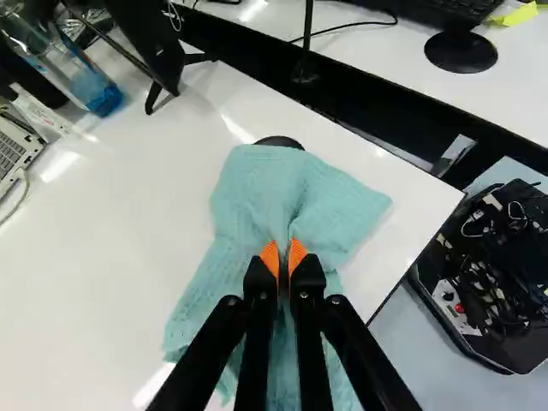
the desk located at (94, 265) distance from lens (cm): 24.9
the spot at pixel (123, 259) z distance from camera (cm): 24.4
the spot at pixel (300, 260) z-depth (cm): 15.8
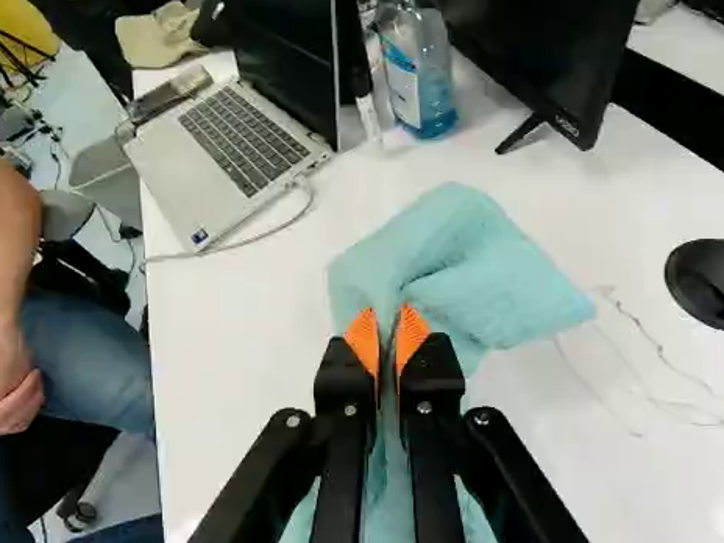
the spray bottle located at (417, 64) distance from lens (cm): 38.8
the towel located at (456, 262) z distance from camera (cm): 21.3
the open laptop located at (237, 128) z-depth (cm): 56.6
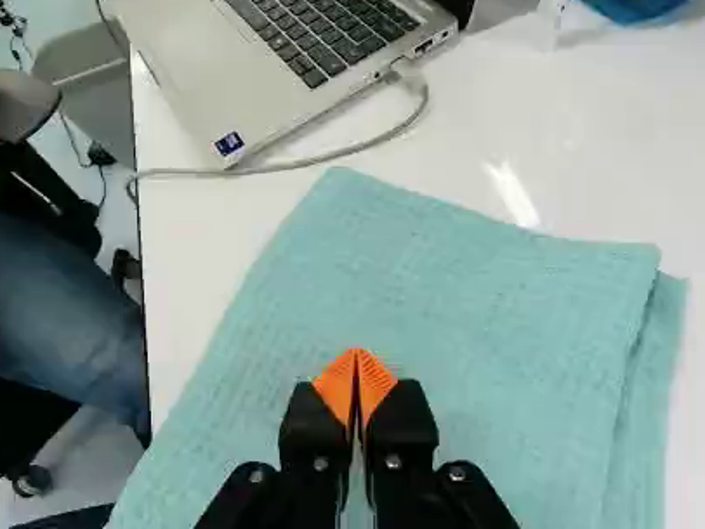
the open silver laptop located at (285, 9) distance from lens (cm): 38.7
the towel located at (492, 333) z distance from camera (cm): 20.5
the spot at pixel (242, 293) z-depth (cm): 24.9
